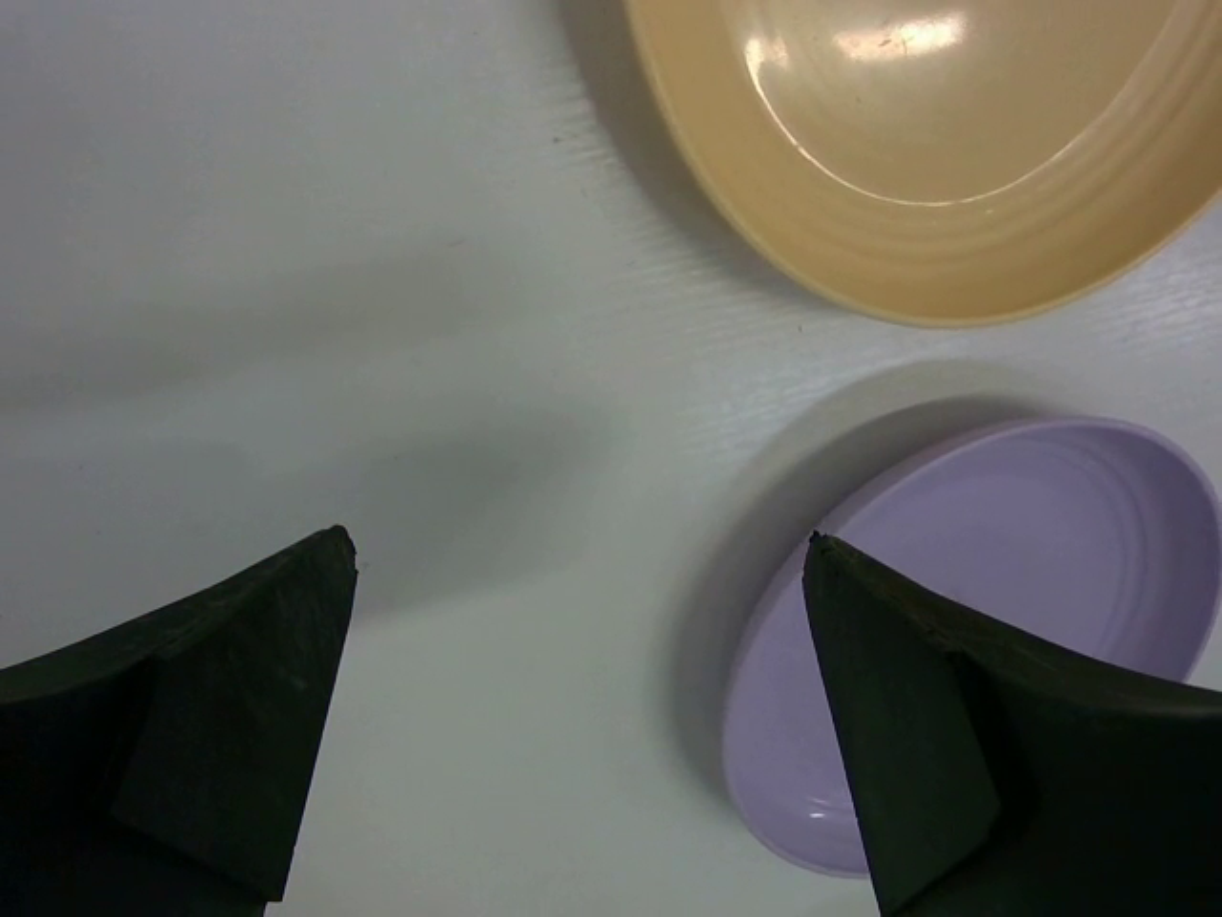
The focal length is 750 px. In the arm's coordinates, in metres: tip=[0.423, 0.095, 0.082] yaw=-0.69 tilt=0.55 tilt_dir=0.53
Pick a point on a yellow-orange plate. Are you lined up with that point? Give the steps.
Yellow-orange plate: at (936, 132)
Going straight down, the gripper lands at: (543, 442)
Error right in the picture ≈ 0.107 m
Error up in the picture ≈ 0.082 m
Picture right, in the arm's axes = (cos(yaw), sin(yaw)) = (cos(-0.69), sin(-0.69)) = (0.771, -0.637)
Picture up, in the arm's axes = (-sin(yaw), cos(yaw)) = (0.637, 0.771)
Move = error right × picture right + error up × picture up = 0.107 × (0.771, -0.637) + 0.082 × (0.637, 0.771) = (0.135, -0.005) m
New position = tip + move = (0.423, 0.095) + (0.135, -0.005) = (0.558, 0.090) m
Distance to move = √(0.135² + (-0.005)²) = 0.135 m
Lined up (within 0.02 m)? 0.135 ≥ 0.02, so no
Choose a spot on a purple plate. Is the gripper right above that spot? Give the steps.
Purple plate: at (1033, 574)
Going straight down, the gripper lands at: (543, 442)
Error right in the picture ≈ 0.182 m
Error up in the picture ≈ -0.068 m
Picture right, in the arm's axes = (cos(yaw), sin(yaw)) = (cos(-0.69), sin(-0.69)) = (0.771, -0.637)
Picture up, in the arm's axes = (-sin(yaw), cos(yaw)) = (0.637, 0.771)
Move = error right × picture right + error up × picture up = 0.182 × (0.771, -0.637) + (-0.068) × (0.637, 0.771) = (0.097, -0.168) m
New position = tip + move = (0.423, 0.095) + (0.097, -0.168) = (0.520, -0.073) m
Distance to move = √(0.097² + (-0.168)²) = 0.194 m
Lined up (within 0.02 m)? 0.194 ≥ 0.02, so no
